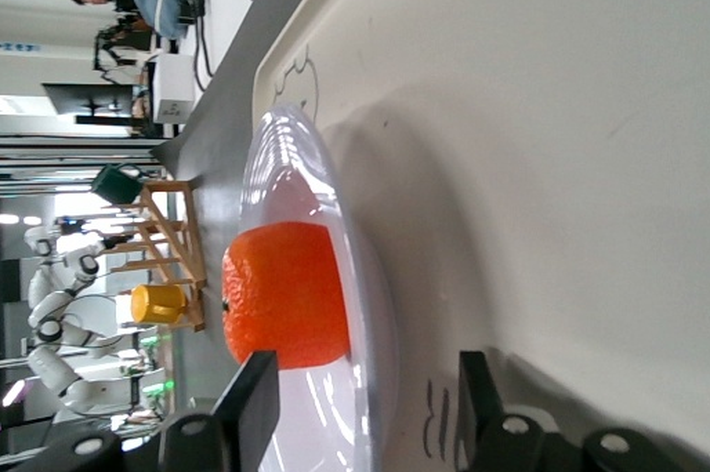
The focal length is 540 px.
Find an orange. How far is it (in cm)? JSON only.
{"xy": [281, 283], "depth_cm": 22.0}
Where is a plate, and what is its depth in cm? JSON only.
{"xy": [321, 467], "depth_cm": 25.2}
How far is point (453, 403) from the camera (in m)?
0.178
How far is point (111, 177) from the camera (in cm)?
102.3
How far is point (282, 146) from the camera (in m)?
0.246
